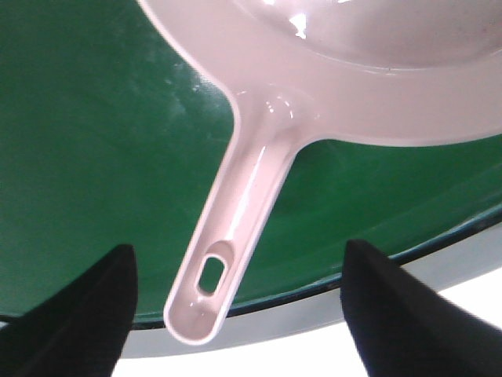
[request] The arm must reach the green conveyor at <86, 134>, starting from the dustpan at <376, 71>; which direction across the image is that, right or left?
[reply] left
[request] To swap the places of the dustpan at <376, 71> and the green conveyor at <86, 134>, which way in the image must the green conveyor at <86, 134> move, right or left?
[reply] right
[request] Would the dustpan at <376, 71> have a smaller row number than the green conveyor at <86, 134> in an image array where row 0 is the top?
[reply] yes
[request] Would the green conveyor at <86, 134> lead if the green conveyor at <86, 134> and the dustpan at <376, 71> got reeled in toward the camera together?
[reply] no
